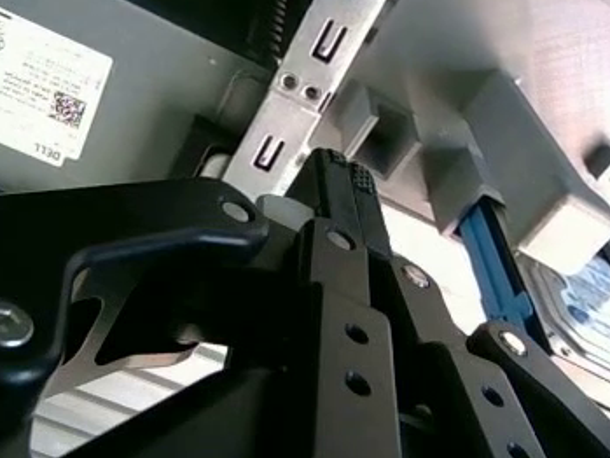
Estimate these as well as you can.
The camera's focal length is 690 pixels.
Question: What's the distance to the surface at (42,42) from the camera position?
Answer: 8.0 inches

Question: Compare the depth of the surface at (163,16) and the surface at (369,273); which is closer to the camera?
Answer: the surface at (369,273)

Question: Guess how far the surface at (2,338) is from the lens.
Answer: 2.8 inches

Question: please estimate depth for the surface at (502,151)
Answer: 12.2 inches

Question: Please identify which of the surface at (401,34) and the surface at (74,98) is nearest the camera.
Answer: the surface at (74,98)

